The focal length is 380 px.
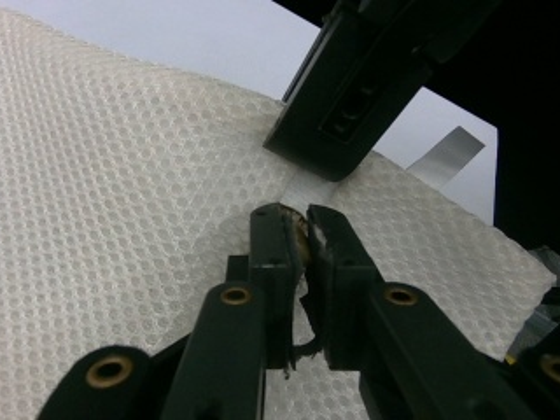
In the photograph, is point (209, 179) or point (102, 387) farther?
point (209, 179)

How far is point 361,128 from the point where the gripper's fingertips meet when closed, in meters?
0.04

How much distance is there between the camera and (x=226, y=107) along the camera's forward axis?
0.14 m

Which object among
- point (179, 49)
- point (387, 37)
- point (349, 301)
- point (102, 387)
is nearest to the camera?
point (102, 387)

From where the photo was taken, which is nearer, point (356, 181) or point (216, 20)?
point (356, 181)

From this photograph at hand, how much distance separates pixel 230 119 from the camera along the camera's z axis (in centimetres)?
14.2

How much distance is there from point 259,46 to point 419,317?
0.840ft

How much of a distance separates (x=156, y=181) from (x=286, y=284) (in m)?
0.08

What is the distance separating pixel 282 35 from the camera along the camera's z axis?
0.30 m

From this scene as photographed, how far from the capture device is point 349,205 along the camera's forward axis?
0.13 metres

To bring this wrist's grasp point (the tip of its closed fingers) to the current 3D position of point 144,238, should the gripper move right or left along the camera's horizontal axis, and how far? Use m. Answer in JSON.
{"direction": "left", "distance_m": 0.054}

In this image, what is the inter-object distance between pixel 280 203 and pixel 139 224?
0.179 ft

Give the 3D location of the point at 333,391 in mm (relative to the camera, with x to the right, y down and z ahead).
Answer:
(18, 62, 130)

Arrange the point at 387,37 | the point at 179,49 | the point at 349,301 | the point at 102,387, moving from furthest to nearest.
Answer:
the point at 179,49, the point at 387,37, the point at 349,301, the point at 102,387

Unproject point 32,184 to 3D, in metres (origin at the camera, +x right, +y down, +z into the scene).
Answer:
(-0.096, -0.010, 0.143)

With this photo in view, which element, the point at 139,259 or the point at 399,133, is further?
the point at 399,133

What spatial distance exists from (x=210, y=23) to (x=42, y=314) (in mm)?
225

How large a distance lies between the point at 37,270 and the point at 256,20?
0.808 ft

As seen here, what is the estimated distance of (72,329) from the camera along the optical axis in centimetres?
12.7

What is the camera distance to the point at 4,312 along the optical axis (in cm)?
12.5

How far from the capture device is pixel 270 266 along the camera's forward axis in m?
0.08

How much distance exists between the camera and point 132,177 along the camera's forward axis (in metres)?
0.14

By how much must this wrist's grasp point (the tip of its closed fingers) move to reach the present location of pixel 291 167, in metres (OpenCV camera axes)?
(-0.001, -0.023, 0.024)

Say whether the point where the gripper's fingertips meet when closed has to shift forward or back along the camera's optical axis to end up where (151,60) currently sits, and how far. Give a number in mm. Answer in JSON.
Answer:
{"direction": "forward", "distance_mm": 109}

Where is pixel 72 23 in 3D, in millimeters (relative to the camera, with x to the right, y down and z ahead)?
(-121, -109, 216)

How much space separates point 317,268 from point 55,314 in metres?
0.10

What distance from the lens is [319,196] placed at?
0.13 metres
